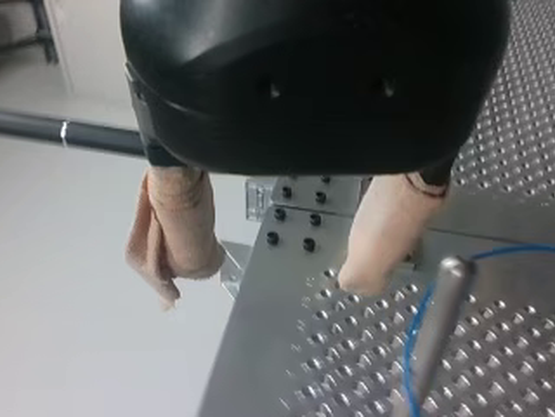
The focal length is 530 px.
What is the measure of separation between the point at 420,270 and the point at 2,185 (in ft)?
4.996

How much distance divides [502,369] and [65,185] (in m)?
1.499

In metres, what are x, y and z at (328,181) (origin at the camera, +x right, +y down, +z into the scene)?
(0.046, -0.024, 0.481)

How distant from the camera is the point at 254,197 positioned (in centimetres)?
51.9

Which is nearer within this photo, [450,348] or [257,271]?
[450,348]

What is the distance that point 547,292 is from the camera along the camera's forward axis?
0.391m

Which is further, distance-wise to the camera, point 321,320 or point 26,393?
point 26,393

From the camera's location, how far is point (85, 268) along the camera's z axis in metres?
1.353

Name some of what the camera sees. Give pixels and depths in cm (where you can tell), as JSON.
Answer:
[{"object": "cable", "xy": [541, 249]}, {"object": "post", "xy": [437, 330], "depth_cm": 21.0}]

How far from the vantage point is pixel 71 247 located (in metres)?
1.408

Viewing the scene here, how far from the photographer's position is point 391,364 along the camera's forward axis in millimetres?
341

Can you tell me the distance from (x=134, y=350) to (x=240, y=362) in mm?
925

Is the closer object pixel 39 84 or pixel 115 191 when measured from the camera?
pixel 115 191

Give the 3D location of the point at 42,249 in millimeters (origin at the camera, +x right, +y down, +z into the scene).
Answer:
(-632, 110, 1395)

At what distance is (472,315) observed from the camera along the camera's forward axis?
14.67 inches

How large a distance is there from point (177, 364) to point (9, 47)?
1589 mm

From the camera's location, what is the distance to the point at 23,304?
125.4 cm

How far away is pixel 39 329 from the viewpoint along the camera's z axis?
1.202 m
